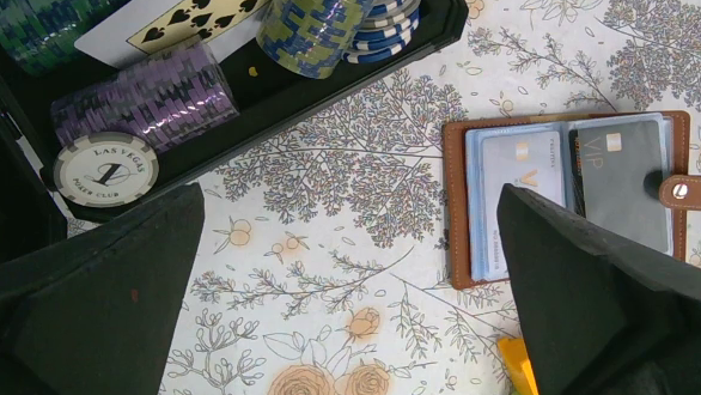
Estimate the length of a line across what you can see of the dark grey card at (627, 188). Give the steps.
True size ~ 4.6 cm
Edge pixels: (582, 193), (658, 186)
Size in pixels = sqrt((658 - 582)**2 + (193 - 186)**2) = 76 px
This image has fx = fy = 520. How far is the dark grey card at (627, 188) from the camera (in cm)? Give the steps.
Distance from the camera = focal length * true size / size in pixels = 520 * 4.6 / 76 = 31.5 cm
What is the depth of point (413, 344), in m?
0.320
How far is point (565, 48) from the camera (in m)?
0.334
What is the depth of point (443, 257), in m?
0.322
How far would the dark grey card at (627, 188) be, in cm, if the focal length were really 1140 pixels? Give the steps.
Distance from the camera = focal length * true size / size in pixels = 1140 * 4.6 / 76 = 69.0 cm
